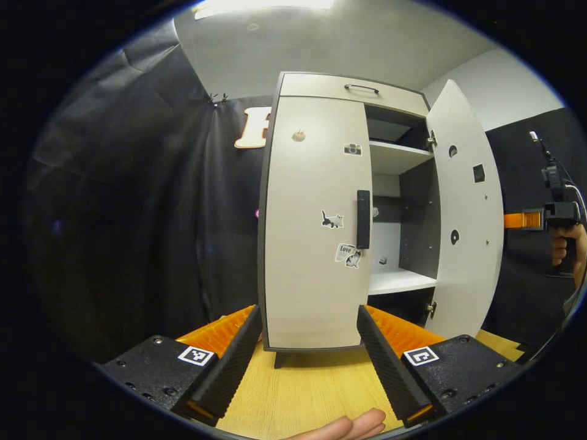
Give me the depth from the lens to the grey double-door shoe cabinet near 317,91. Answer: 45.7 cm.
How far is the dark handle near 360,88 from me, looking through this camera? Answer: 45.7 cm.
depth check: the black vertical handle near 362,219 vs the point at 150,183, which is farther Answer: The point at 150,183.
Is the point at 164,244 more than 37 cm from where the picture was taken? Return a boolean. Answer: True
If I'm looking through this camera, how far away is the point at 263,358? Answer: 48.7 cm.
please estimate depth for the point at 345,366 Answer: 45.2 cm.
